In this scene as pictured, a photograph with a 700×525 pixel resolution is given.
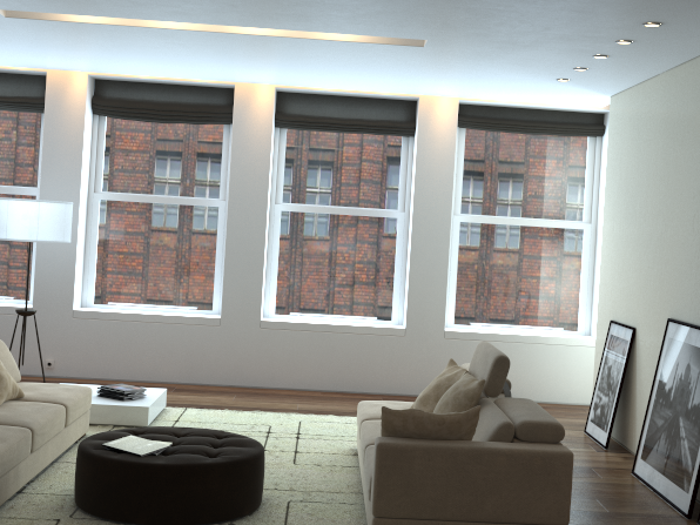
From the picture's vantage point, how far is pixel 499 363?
245 inches

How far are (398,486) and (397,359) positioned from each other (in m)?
5.24

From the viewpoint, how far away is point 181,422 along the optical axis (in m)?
8.39

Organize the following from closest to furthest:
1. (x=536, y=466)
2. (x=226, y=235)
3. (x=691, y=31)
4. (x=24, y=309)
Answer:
(x=536, y=466)
(x=691, y=31)
(x=24, y=309)
(x=226, y=235)

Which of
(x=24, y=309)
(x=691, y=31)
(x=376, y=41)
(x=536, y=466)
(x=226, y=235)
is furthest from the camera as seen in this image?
(x=226, y=235)

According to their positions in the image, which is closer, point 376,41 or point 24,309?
point 376,41

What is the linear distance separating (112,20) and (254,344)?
3973 millimetres

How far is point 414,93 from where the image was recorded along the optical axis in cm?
1010

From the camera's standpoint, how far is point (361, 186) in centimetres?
1077

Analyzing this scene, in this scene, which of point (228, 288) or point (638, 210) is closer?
point (638, 210)

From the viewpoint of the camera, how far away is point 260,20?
22.8 feet

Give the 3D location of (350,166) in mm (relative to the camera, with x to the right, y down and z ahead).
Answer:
(8, -998, 10759)

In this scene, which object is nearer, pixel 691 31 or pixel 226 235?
pixel 691 31

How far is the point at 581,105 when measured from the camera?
33.3ft

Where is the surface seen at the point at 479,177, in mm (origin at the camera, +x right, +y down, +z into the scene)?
(1354, -882, 10794)

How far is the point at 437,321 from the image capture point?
34.3 ft

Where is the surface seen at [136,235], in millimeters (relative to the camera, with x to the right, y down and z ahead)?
(-2170, -278, 10701)

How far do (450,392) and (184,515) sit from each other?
1694 millimetres

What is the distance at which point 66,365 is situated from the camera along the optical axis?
34.1ft

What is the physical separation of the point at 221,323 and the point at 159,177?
5.41 ft

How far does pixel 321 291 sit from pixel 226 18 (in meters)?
4.31

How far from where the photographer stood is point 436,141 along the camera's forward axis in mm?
10393

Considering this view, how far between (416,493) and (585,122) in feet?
21.1
